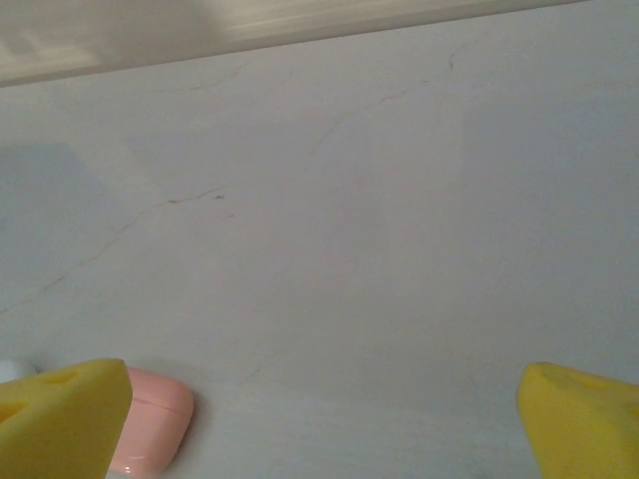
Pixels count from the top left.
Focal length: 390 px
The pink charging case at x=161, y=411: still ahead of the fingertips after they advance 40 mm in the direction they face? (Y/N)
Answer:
Y.
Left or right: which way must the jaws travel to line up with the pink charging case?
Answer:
Left.
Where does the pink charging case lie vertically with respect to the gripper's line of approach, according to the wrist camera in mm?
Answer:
Down 80 mm.
